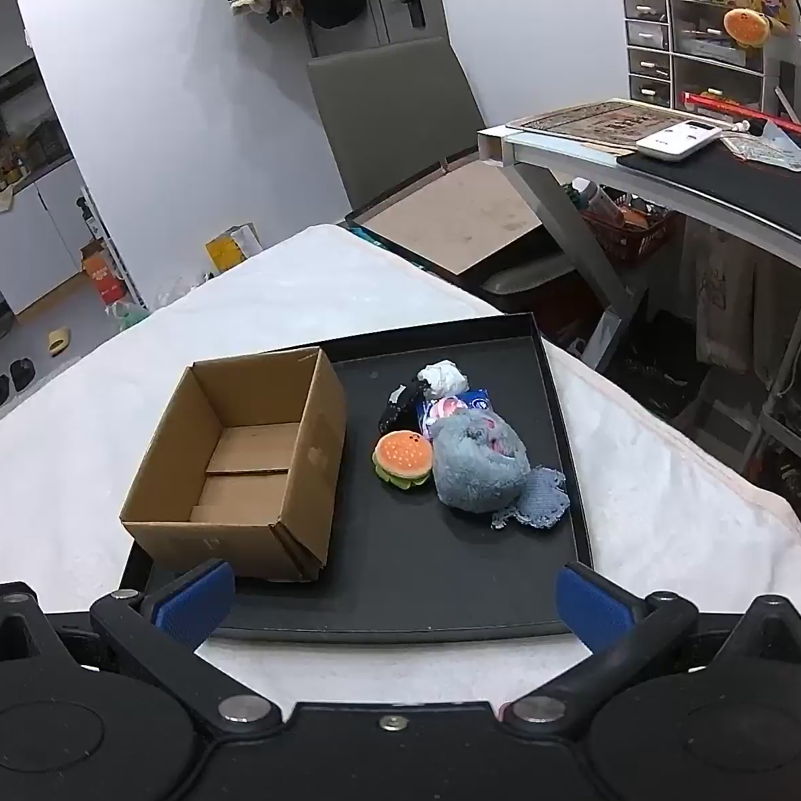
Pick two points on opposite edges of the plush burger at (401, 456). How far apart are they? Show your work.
Actual size ≈ 5.2 cm
Opposite edges: (401, 430), (401, 489)
Size in pixels = 489 - 430 = 59 px
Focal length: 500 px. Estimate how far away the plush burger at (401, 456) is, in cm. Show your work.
Depth = focal length * actual size / size in pixels = 500 * 5.2 / 59 = 44.1 cm
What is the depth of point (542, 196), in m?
0.510
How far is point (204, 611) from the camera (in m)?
0.116
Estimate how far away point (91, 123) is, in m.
1.126
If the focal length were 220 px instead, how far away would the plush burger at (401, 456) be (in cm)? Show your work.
Depth = focal length * actual size / size in pixels = 220 * 5.2 / 59 = 19.4 cm
